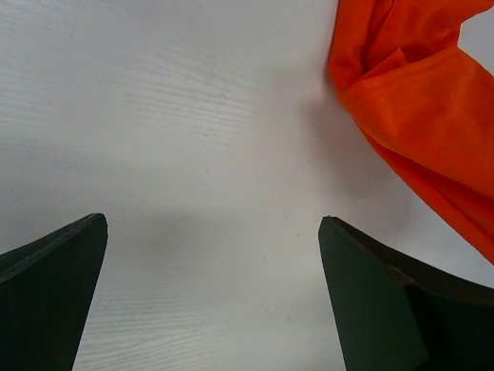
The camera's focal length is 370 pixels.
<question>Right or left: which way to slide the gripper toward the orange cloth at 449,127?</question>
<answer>right</answer>
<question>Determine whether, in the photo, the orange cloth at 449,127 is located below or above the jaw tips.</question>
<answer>above</answer>
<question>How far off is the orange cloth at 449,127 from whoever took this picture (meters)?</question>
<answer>0.243 m</answer>
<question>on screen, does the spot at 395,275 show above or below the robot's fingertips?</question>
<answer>below</answer>
